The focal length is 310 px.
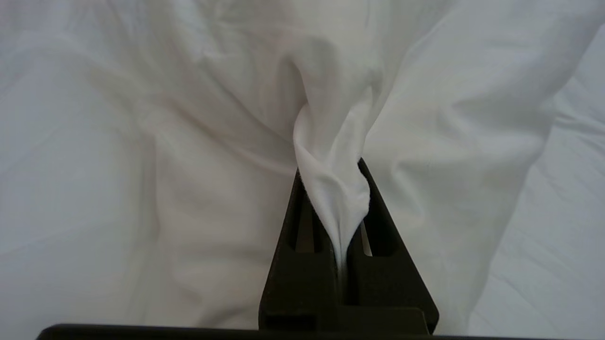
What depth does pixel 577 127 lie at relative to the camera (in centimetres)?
28.5

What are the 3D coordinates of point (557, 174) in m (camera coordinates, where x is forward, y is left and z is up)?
(0.255, -0.213, 0.000)

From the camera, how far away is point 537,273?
0.693 ft

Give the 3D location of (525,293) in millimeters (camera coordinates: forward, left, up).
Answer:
(204, -150, -80)

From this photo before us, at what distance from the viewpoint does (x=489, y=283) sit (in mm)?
206

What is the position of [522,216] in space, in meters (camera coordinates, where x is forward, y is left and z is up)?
(0.233, -0.168, -0.032)

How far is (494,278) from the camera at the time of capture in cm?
20.8

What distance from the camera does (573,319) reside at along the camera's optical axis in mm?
200

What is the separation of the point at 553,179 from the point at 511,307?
0.121m

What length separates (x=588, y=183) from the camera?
254 mm

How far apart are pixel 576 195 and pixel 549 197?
0.025m

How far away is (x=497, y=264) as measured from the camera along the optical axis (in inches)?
8.37

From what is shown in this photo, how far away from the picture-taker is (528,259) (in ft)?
0.707

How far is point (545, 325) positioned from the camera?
0.643 ft
